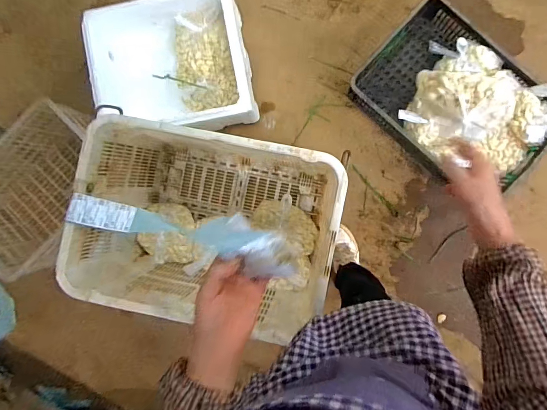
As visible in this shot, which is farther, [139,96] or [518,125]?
[139,96]

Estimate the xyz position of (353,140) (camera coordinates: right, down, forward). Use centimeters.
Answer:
(29.6, -23.9, 126.6)

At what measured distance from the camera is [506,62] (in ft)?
3.39

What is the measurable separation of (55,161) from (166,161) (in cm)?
46.3

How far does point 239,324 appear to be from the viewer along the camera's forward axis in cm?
40.3

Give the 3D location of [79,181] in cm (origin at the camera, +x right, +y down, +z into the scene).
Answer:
(-52.5, -7.2, 102.2)

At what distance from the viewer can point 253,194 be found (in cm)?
133.1

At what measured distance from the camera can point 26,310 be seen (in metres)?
1.52

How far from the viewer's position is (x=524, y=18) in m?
1.16

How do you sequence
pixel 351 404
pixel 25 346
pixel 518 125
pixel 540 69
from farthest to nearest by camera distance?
pixel 25 346 → pixel 540 69 → pixel 518 125 → pixel 351 404

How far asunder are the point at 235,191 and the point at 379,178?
530mm

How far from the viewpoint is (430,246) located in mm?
1222

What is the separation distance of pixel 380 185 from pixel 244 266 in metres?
0.96

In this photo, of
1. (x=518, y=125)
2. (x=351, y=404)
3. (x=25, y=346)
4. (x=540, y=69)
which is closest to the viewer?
(x=351, y=404)

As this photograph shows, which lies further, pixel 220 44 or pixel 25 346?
pixel 25 346

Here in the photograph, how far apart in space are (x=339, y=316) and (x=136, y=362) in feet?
3.00

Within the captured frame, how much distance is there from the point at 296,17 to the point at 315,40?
11.5 cm

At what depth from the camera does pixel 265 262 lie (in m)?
0.39

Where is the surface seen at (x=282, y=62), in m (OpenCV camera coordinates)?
(0.038, -0.552, 1.321)

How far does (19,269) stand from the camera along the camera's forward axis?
124.5cm

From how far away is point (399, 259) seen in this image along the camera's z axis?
1.23 m

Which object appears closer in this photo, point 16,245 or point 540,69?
point 540,69

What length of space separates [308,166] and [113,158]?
25.28 inches
